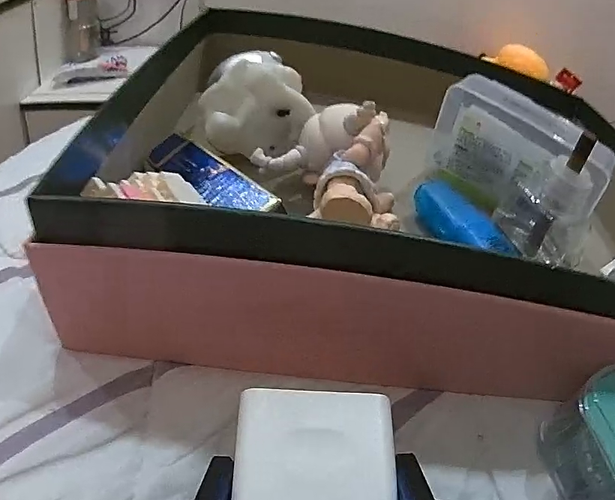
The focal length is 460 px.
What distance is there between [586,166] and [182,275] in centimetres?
17.9

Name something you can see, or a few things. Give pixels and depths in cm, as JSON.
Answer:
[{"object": "white charger", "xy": [313, 489], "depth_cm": 9.3}, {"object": "pink box", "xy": [320, 313], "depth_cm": 12.4}, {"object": "doll", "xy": [349, 156], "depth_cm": 17.7}]

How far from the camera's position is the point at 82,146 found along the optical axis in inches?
5.23

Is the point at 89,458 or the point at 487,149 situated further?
the point at 487,149

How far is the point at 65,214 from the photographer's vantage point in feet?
0.348

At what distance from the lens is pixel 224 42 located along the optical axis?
0.952 feet

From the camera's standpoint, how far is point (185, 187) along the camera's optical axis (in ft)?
0.494

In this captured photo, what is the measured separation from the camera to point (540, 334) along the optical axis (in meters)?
0.126

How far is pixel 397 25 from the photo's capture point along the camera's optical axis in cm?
115.8

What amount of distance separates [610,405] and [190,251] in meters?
0.133

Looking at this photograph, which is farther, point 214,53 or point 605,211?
point 214,53

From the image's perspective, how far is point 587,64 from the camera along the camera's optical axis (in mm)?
1138

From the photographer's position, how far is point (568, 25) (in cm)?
107.4

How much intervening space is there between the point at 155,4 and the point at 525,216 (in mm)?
1274

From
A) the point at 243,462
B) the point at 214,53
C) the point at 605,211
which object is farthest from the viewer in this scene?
the point at 214,53

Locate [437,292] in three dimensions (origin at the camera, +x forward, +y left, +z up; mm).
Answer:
(118, -34, -10)

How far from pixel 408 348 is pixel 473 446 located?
4.0cm

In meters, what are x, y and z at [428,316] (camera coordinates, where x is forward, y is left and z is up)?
(0.123, -0.033, -0.018)
